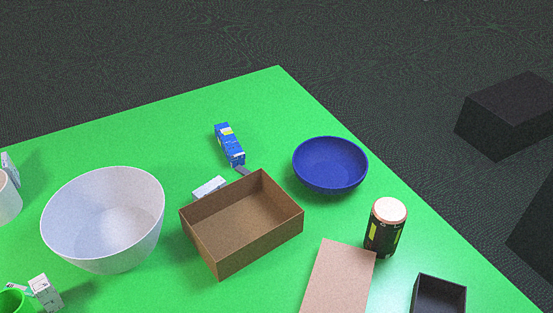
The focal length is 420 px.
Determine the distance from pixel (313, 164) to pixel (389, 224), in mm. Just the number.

314

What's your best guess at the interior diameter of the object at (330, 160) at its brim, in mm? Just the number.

168

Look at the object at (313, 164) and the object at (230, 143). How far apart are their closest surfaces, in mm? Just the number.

116

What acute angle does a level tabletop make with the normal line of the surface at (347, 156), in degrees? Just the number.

47

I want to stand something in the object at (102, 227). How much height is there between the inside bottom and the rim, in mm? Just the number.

96

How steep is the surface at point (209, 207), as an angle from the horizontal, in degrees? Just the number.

90

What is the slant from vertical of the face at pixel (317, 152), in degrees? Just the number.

48

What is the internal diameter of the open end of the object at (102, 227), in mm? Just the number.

226

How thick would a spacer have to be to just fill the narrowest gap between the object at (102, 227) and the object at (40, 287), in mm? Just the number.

35

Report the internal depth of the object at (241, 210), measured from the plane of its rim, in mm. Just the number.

68

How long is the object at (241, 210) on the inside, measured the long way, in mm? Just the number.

202

